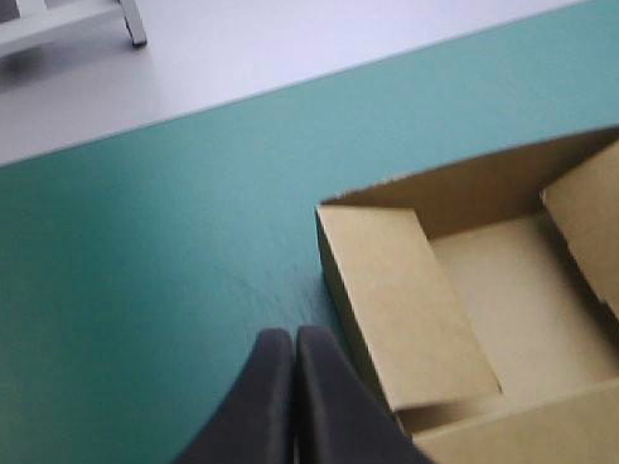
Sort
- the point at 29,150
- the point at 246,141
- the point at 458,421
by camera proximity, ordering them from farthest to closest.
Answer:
the point at 29,150 → the point at 246,141 → the point at 458,421

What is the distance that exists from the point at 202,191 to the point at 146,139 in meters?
0.114

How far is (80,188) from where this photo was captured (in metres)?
0.697

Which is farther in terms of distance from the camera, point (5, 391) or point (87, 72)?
point (87, 72)

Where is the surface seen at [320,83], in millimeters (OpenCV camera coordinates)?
(14, -183, 761)

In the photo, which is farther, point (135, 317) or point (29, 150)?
point (29, 150)

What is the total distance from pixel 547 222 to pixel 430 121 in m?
0.175

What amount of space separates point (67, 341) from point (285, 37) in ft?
4.805

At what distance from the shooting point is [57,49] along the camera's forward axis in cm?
192.1

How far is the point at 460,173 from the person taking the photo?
21.07 inches

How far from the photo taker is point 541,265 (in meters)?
0.588

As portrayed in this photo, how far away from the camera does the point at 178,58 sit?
185.1 centimetres

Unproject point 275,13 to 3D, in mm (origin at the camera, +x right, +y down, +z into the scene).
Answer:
(-107, -690, 1942)

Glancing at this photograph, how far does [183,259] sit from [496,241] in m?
0.308

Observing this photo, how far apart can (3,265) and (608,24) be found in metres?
0.751

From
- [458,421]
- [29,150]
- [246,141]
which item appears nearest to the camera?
[458,421]

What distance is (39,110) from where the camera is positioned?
1769 millimetres

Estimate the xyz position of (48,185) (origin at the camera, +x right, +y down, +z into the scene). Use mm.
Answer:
(-298, -53, 704)

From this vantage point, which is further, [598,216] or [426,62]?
[426,62]

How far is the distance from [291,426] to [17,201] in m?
0.681

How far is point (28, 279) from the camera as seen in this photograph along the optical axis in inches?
24.89

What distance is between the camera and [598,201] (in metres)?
0.542

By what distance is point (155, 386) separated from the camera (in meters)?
0.554
